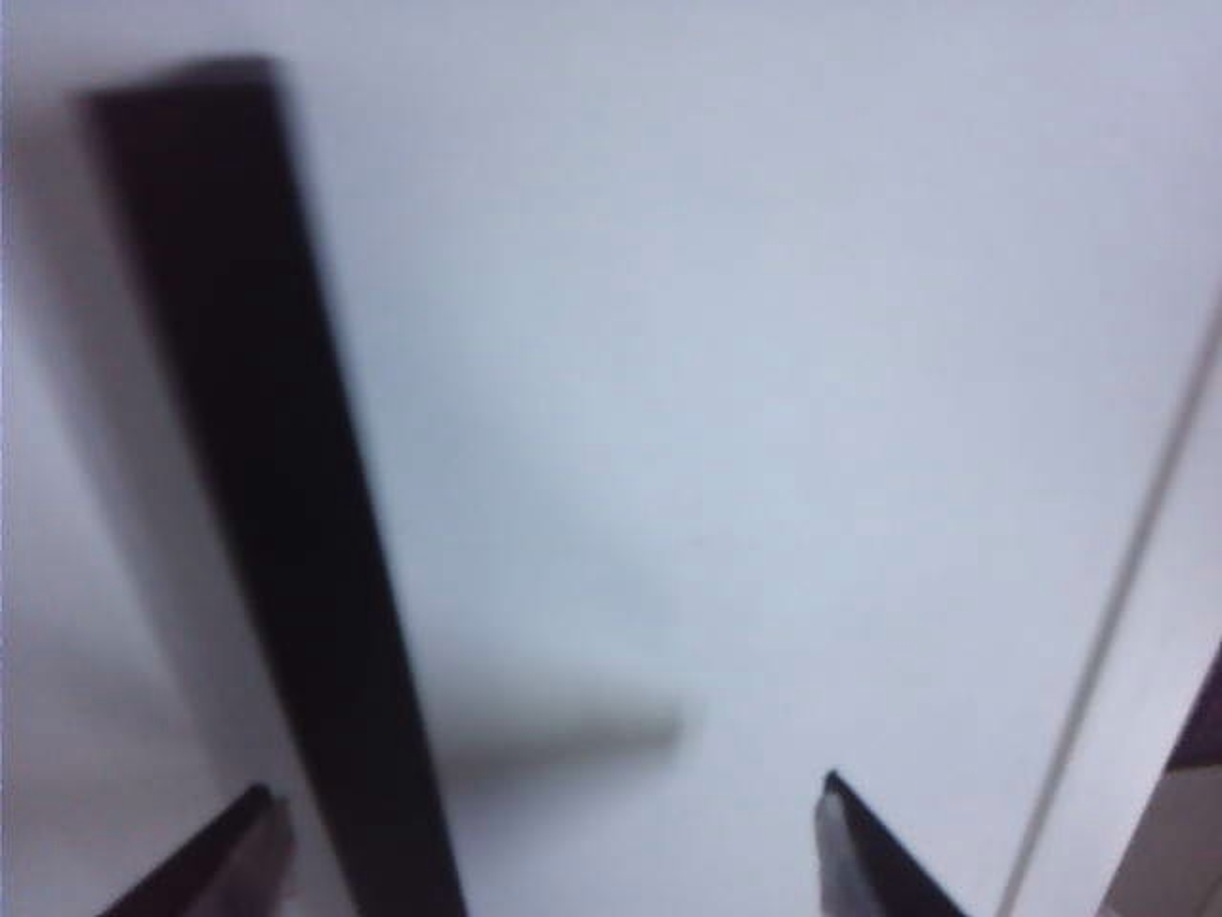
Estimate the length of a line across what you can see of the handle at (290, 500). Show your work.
Actual size ≈ 1.6 cm
Edges: (220, 520), (366, 480)
Apparent size = √((366 - 220)² + (520 - 480)²) = 151 px
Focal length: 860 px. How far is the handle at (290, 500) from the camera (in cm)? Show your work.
Depth = focal length × actual size / apparent size = 860 × 1.6 / 151 = 9.1 cm
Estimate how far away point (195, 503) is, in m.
0.090
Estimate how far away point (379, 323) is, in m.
0.084
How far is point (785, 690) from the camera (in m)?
0.119
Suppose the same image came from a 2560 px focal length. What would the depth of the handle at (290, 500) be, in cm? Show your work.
Depth = focal length × actual size / apparent size = 2560 × 1.6 / 151 = 27.1 cm
